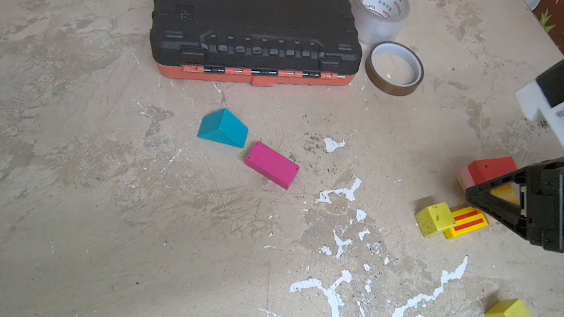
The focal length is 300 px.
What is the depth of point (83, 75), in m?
0.370
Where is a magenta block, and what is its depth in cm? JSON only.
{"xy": [272, 164], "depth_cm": 35.7}
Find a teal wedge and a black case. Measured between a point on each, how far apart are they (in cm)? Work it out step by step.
Teal wedge: pixel (223, 128), depth ≈ 35.1 cm
Black case: pixel (251, 16), depth ≈ 38.3 cm
Gap across the image ≈ 14.3 cm
Depth gap = 38.3 − 35.1 = 3.2 cm
Distance = √(gap across the image² + depth gap²) = √(14.3² + 3.2²) = 14.7 cm
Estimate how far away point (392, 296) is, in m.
0.340
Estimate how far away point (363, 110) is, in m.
0.438
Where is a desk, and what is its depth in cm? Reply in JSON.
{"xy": [21, 204], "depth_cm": 30.1}
